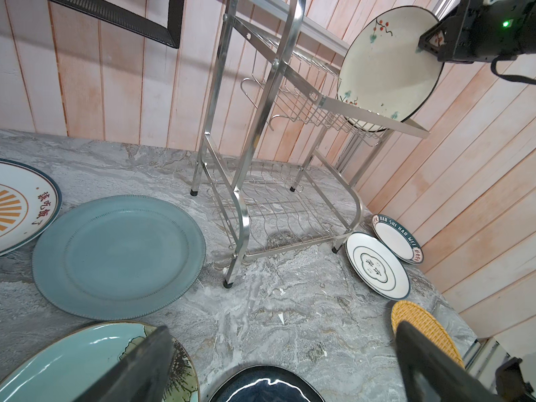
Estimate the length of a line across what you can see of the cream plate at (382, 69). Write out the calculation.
Real size: about 17.9 cm
Edges: (352, 43), (439, 75)
Apparent size = sqrt((439 - 352)^2 + (75 - 43)^2) = 93 px
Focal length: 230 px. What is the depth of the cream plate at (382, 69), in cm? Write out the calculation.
Distance from the camera = focal length * real size / apparent size = 230 * 17.9 / 93 = 44.3 cm
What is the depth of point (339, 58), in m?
0.69
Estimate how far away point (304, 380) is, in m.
0.33
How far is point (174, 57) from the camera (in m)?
0.51
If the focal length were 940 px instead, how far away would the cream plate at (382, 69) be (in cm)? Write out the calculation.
Distance from the camera = focal length * real size / apparent size = 940 * 17.9 / 93 = 180.9 cm
